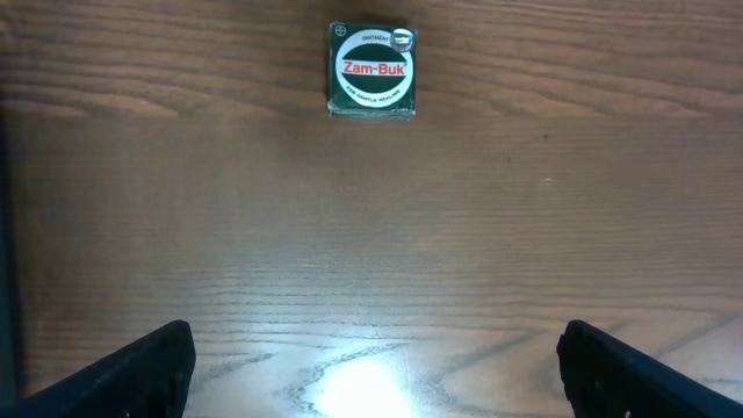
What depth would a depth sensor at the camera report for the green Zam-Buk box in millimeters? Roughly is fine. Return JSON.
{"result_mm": 269}
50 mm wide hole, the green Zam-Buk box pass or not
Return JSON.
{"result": false}
